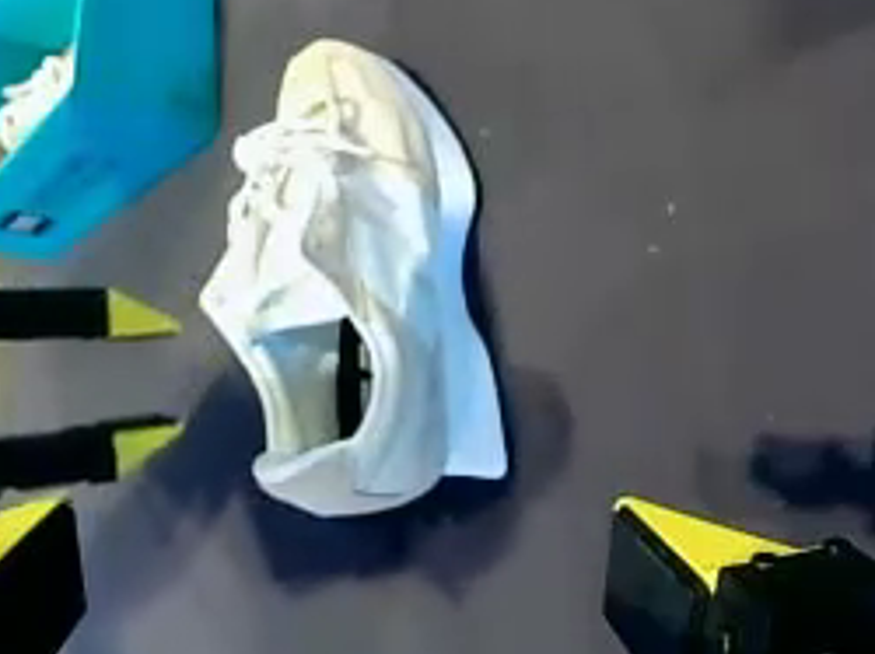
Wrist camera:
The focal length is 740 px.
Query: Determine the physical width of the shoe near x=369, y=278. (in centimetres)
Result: ~14.0 cm.
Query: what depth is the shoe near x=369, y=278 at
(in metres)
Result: ~0.345 m.
